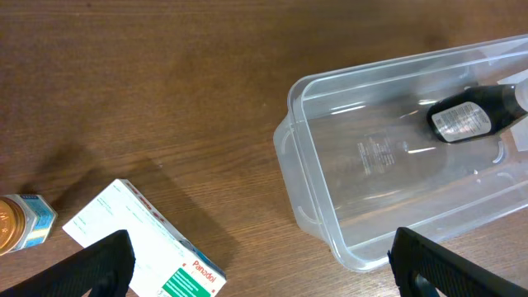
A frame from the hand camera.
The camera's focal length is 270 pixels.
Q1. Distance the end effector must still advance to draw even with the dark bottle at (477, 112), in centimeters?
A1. 17.0

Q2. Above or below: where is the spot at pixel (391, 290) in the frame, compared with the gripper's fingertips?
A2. Below

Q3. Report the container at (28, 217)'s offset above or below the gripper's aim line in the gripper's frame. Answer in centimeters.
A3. down 5.1

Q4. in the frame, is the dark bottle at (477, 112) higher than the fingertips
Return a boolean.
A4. True

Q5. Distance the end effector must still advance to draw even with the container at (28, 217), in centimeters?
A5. 7.2

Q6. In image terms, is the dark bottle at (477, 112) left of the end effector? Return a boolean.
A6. False

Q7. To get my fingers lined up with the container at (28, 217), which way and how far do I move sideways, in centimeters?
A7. left 16.3

